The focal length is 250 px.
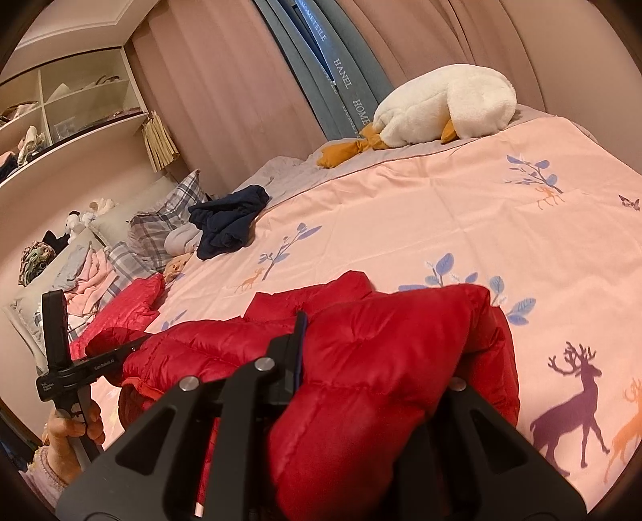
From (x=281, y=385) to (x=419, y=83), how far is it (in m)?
0.799

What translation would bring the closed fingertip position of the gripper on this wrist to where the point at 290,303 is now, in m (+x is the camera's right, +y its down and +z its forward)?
(-0.046, 0.030, 0.210)

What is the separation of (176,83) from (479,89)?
178.1 cm

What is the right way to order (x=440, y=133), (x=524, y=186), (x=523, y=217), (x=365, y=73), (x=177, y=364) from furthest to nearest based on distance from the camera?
(x=365, y=73) > (x=440, y=133) > (x=524, y=186) > (x=523, y=217) > (x=177, y=364)

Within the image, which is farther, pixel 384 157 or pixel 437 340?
pixel 384 157

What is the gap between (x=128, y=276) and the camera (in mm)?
802

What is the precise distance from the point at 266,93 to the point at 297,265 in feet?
3.958

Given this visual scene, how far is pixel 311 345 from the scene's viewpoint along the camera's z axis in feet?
0.277

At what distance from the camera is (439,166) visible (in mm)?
511

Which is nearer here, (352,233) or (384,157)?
(352,233)

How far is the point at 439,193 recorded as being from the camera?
0.451 m

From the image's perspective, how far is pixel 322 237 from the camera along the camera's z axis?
0.543m

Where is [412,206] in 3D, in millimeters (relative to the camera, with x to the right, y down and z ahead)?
(180, -98, 464)

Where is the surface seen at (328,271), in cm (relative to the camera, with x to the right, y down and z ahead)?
(1.0, 2.8, 41.4)

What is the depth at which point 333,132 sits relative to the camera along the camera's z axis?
4.063 ft

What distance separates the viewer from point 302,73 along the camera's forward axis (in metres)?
1.042

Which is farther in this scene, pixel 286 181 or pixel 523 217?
pixel 286 181

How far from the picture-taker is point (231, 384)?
68 mm

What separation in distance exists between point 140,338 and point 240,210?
583 mm

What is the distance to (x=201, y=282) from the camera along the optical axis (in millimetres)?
671

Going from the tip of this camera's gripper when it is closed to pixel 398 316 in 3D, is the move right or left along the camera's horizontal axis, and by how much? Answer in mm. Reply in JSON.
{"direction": "right", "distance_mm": 25}

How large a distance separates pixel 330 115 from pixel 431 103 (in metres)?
0.764

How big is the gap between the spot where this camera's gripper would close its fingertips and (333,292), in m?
0.176

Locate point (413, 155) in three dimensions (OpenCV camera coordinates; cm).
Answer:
(22.9, -25.2, 55.7)

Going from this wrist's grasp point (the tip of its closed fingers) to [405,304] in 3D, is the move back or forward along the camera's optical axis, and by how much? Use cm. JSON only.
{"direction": "back", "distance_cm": 4.4}

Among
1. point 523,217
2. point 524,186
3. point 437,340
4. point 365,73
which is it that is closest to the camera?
point 437,340

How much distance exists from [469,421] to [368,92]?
53.31 inches
